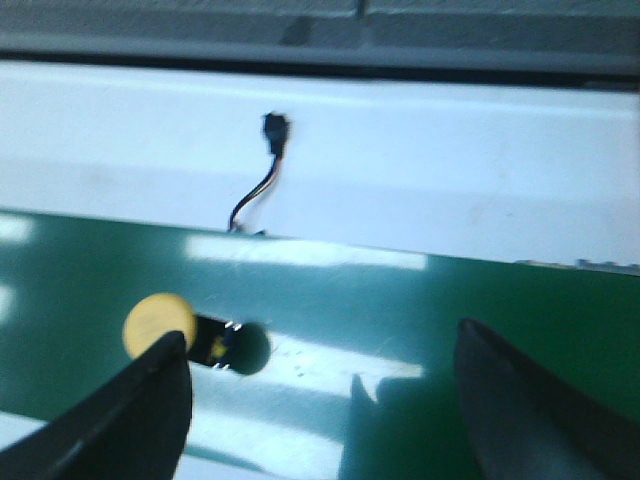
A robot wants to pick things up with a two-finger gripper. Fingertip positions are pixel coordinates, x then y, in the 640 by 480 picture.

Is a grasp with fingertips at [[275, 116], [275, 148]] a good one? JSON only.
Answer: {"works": false, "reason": "blocked"}

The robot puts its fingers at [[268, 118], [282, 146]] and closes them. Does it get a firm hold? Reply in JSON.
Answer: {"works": false, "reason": "slips"}

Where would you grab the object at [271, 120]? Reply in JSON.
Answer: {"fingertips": [[253, 132], [298, 133]]}

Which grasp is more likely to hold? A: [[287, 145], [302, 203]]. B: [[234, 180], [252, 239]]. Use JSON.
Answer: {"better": "B", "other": "misses"}

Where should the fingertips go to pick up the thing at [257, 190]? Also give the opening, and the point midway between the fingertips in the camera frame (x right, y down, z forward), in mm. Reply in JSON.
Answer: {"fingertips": [[245, 188], [269, 205]], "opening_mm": 28, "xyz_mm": [-55, -28, 408]}

